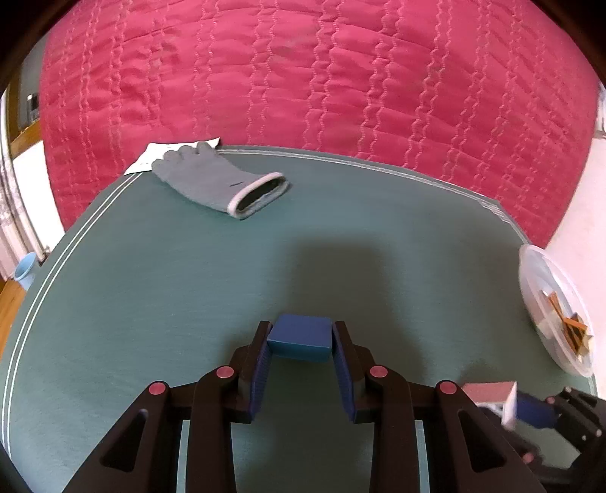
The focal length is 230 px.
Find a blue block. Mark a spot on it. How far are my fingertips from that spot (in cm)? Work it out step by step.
Where the fingertips would meet: pixel (304, 327), depth ≈ 13.1 cm
Blue block: pixel (299, 337), depth ≈ 10.8 cm
Forward = object depth - fingertip depth = 10.8 - 13.1 = -2.3 cm
Right of the fingertips ≈ -0.2 cm
Down from the fingertips ≈ -0.1 cm
Distance = sqrt(forward^2 + right^2 + down^2) = sqrt((-2.3)^2 + (-0.2)^2 + (-0.1)^2) = 2.3 cm
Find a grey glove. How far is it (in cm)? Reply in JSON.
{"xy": [217, 182], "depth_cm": 22.9}
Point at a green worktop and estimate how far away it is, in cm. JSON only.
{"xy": [189, 288], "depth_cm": 15.5}
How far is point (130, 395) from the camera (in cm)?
9.4
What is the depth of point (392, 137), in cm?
35.7
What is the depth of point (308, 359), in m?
0.104
